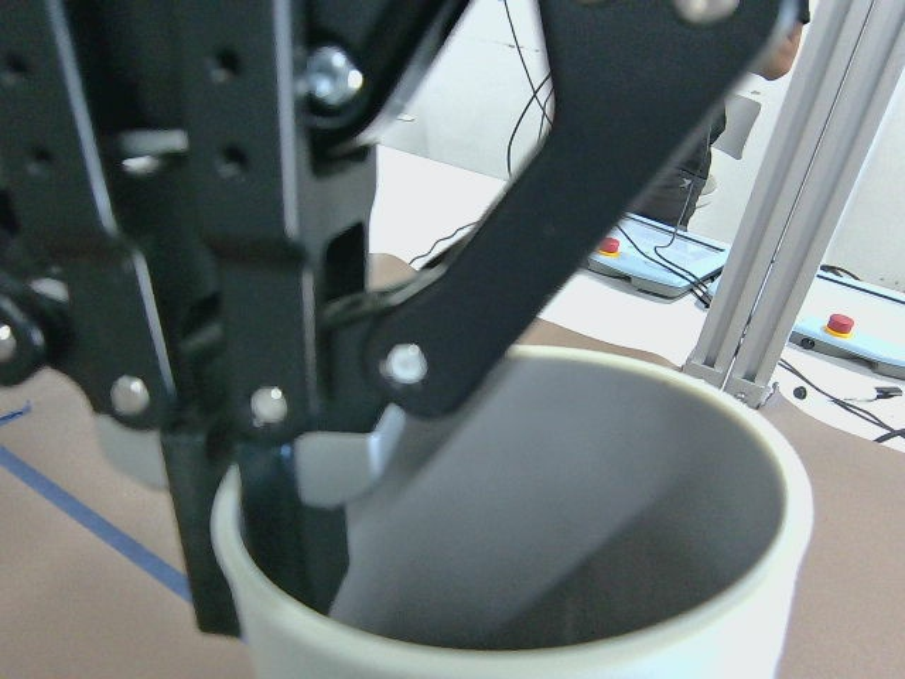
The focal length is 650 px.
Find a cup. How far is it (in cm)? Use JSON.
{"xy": [604, 522], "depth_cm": 15.1}
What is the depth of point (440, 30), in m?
0.078
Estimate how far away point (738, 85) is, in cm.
6.3
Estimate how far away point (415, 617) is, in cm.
16.0
